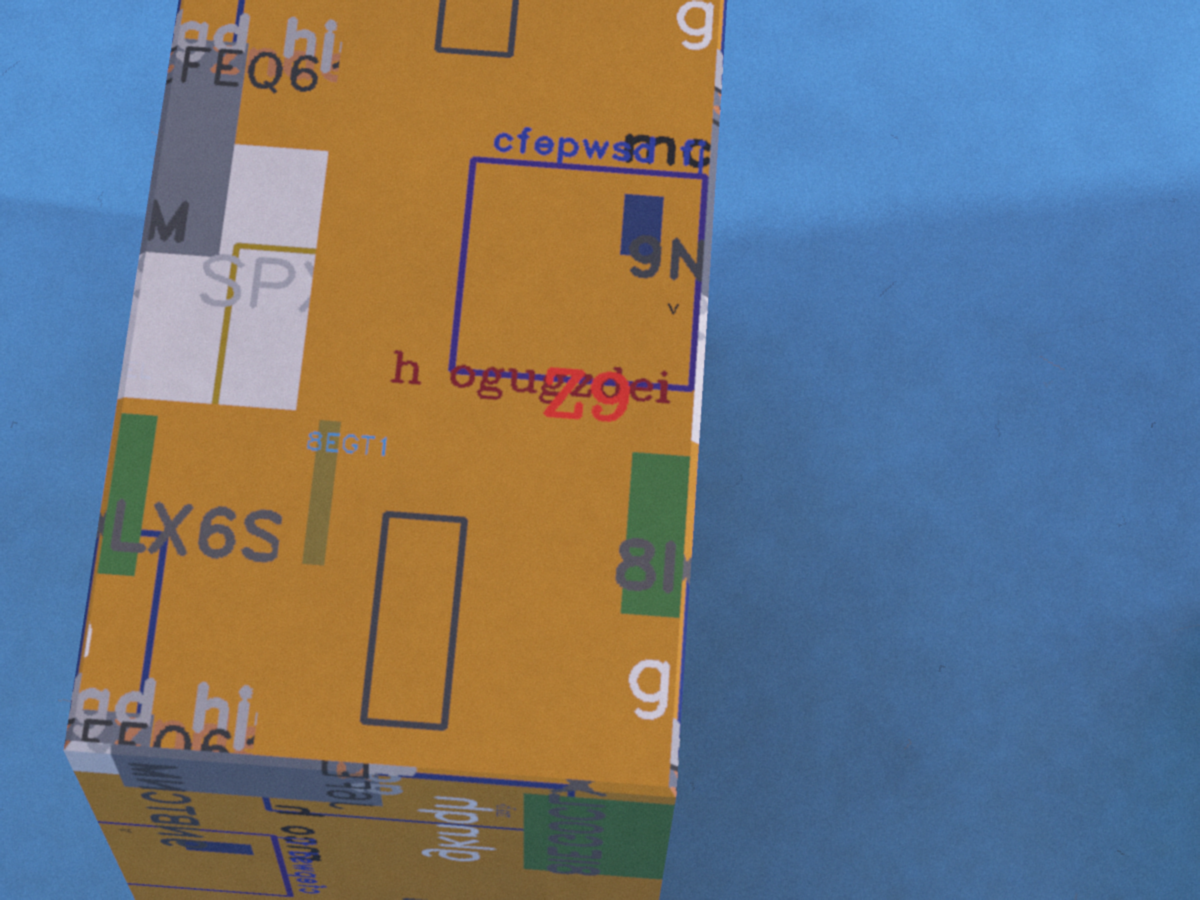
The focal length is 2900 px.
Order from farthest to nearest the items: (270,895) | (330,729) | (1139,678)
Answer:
(1139,678)
(270,895)
(330,729)

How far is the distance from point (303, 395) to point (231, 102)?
36mm

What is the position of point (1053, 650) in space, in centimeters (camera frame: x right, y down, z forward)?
(8.0, 3.6, 51.5)

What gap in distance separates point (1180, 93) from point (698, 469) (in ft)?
0.406

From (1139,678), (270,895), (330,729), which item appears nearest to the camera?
(330,729)

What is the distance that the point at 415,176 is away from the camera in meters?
0.311

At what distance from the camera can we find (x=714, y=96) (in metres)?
0.316

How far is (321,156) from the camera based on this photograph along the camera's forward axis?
0.312m

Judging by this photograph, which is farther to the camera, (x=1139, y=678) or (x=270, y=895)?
(x=1139, y=678)

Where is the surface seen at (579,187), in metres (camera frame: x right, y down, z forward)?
(-0.002, -0.028, 0.311)

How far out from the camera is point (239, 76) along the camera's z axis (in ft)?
1.036

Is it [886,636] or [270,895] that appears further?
[886,636]

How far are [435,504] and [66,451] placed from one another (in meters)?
0.243

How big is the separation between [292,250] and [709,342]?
0.773 feet

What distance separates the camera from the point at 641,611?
292 mm

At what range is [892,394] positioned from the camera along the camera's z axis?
0.534 meters

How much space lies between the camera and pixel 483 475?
29.8cm

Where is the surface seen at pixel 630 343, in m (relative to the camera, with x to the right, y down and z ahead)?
(0.003, -0.011, 0.304)

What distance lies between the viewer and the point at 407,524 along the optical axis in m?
0.295

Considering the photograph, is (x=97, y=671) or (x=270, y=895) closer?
(x=97, y=671)

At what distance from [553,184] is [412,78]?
0.066 feet

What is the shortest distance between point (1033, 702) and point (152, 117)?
19.9 centimetres

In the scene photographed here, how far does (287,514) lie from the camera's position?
295 mm
